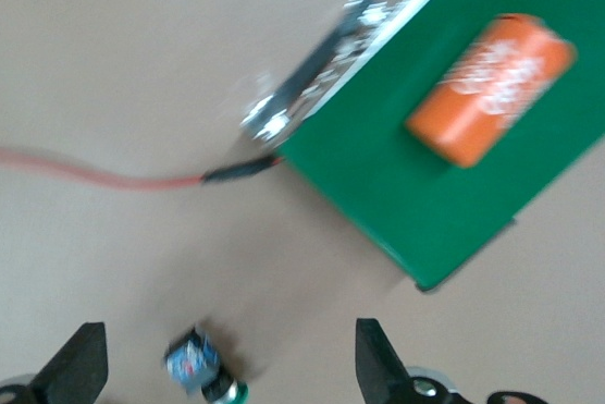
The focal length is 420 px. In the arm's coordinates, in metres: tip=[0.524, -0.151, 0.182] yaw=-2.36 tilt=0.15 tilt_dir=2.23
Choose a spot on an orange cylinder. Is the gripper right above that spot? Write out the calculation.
Orange cylinder: at (516, 59)
Spot straight below the gripper: (251, 190)
Offset right in the picture ≈ 0.159 m
Offset up in the picture ≈ 0.101 m
Picture right, in the arm's axes = (cos(yaw), sin(yaw)) = (cos(-2.36), sin(-2.36)) = (-0.710, -0.704)
Picture up, in the arm's axes = (-sin(yaw), cos(yaw)) = (0.704, -0.710)
Move = offset right * picture right + offset up * picture up = 0.159 * (-0.710, -0.704) + 0.101 * (0.704, -0.710) = (-0.042, -0.184) m
Target = tip + move = (0.524, -0.151) + (-0.042, -0.184) = (0.482, -0.335) m
Length of the move = sqrt((-0.042)^2 + (-0.184)^2) = 0.189 m
Lined up (within 0.02 m)? 0.189 >= 0.02, so no
